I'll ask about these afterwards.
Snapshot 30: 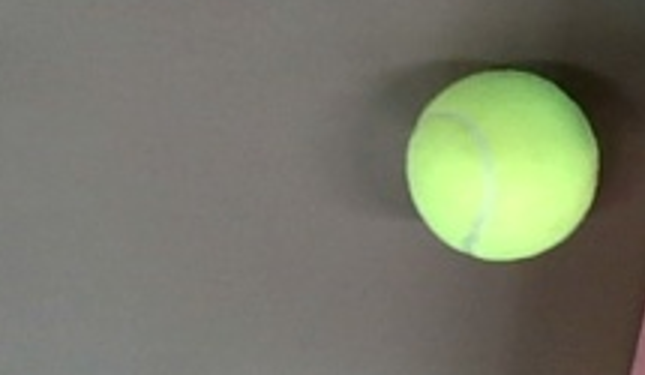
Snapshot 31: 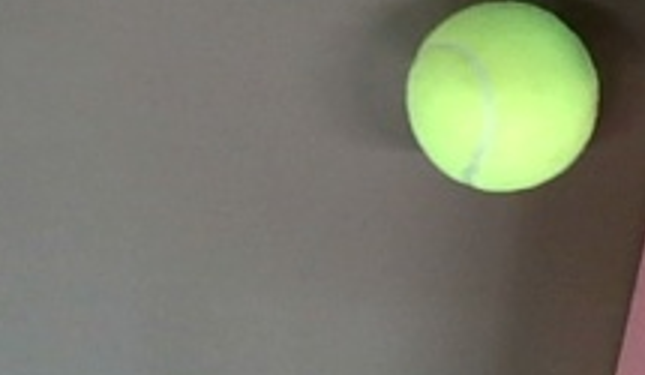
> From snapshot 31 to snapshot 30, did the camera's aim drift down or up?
up
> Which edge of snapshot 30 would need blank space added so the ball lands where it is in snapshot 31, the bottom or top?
bottom
